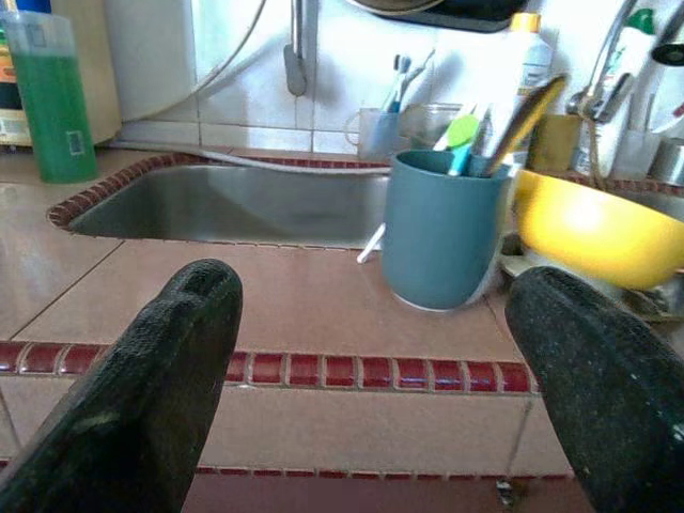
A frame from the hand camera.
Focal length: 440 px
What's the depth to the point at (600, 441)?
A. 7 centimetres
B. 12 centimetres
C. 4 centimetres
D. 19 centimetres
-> A
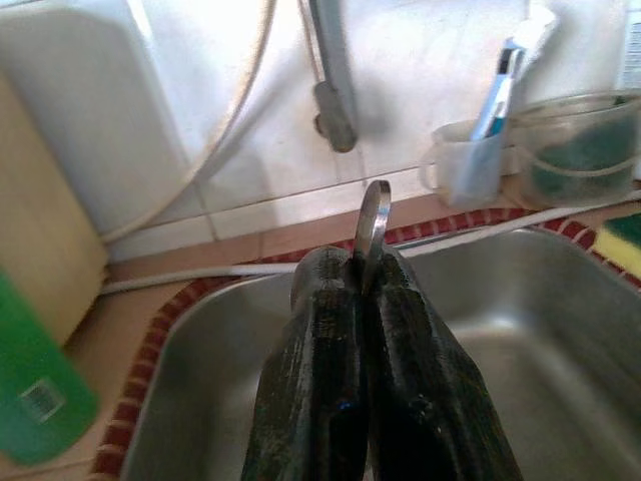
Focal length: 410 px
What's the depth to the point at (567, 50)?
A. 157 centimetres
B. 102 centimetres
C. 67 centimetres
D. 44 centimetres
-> D
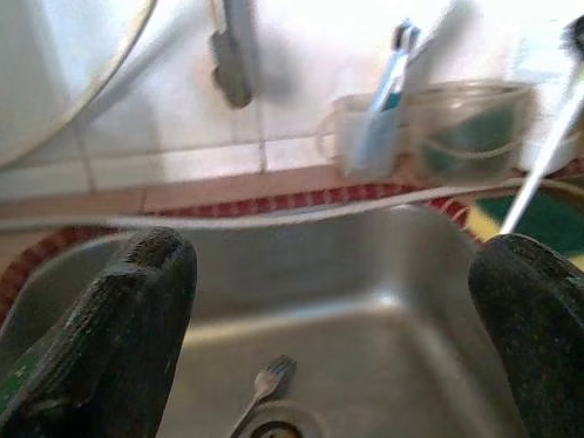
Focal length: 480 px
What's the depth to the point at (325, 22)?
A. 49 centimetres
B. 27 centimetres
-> A
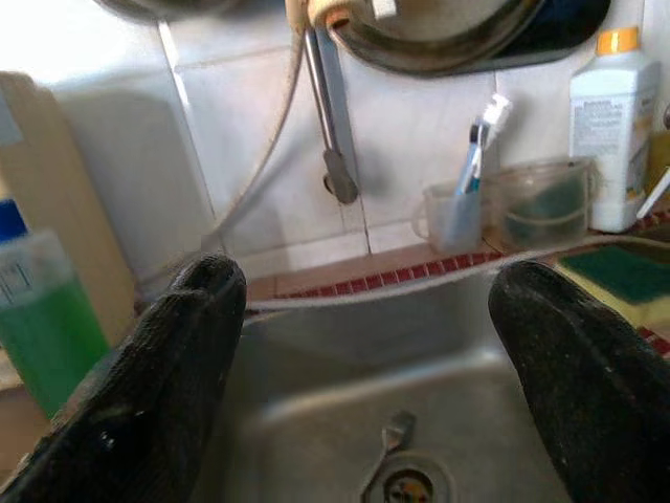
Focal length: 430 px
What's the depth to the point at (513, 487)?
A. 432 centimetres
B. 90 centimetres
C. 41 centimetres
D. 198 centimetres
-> C
